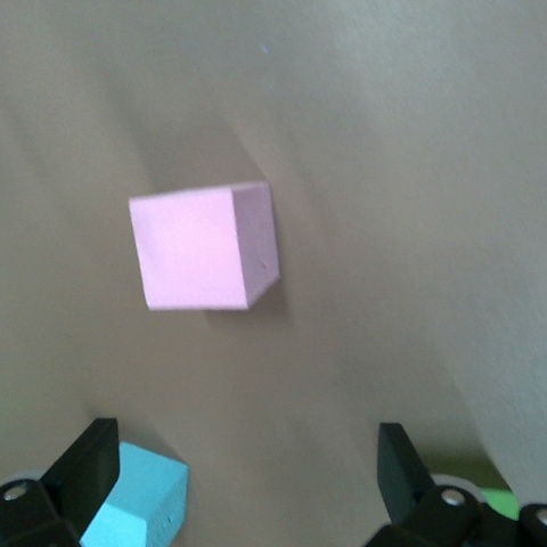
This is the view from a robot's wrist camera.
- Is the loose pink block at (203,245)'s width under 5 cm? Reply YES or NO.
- NO
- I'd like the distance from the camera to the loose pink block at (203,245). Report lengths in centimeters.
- 22.7 cm
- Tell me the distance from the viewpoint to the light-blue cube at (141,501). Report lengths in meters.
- 0.308 m
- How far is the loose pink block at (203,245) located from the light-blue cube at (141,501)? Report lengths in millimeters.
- 201 mm
